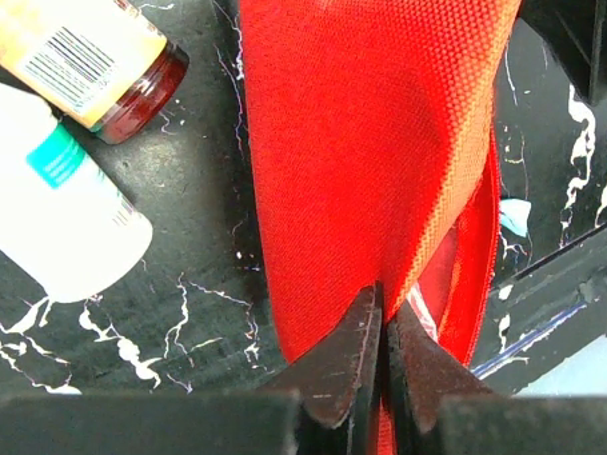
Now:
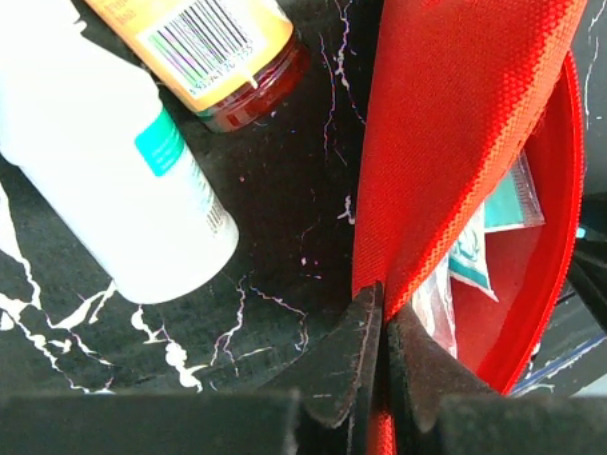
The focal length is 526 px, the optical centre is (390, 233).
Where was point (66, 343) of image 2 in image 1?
[21, 346]
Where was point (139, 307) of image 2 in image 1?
[85, 309]
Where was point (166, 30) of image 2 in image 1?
[37, 60]
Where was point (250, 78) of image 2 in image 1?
[125, 92]
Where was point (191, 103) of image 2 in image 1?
[80, 119]
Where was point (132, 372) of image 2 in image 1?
[89, 369]
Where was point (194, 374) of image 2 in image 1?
[149, 366]
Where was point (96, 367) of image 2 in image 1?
[53, 366]
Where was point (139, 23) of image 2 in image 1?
[12, 56]
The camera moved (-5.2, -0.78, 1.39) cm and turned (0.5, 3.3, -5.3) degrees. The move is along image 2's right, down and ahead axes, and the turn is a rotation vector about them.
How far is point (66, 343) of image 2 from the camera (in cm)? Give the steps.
Same point in image 1: (21, 346)
Lens distortion: too large to triangulate
Estimated depth ≈ 20.5 cm
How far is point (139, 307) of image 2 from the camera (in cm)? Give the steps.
Same point in image 1: (85, 309)
Lens distortion: small
Corrected for the turn = (85, 309) rotated by (-0.5, -3.3, 5.3) degrees = (36, 286)
Shift in x = 36 - 139 = -103 px
Pixels from centre = 36 - 390 = -354 px
Depth = (focal length · move right - pixels from centre · move ahead) / shift = (526 · (-5.2) - (-354) · 1.39) / (-103) = (-2735.2 - (-492.06)) / (-103) = -2243.14 / (-103) = 21.8 cm
